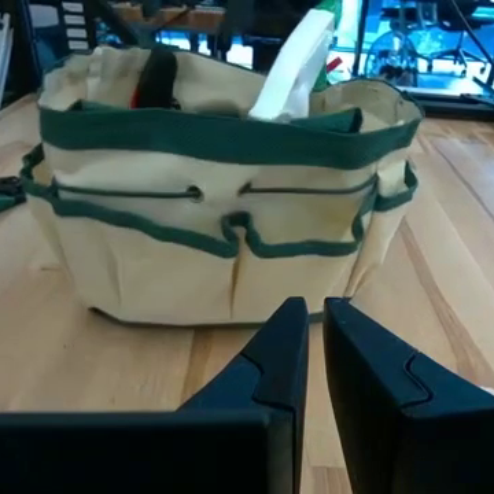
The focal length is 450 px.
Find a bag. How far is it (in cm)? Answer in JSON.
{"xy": [214, 213], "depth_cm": 21.5}
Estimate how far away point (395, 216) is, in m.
0.246
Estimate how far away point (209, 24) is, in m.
1.468
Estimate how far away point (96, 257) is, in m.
0.236
